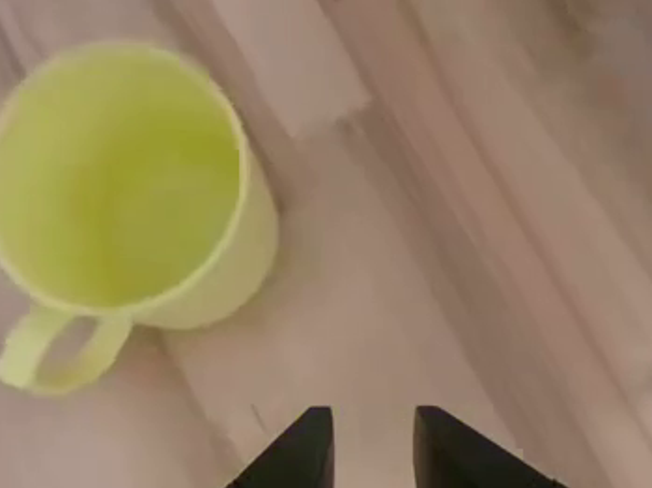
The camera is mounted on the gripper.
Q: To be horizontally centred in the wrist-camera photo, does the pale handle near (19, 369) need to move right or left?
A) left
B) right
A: B
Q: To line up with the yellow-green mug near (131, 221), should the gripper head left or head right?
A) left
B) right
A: A
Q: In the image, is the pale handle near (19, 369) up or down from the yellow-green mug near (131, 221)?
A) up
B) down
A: B
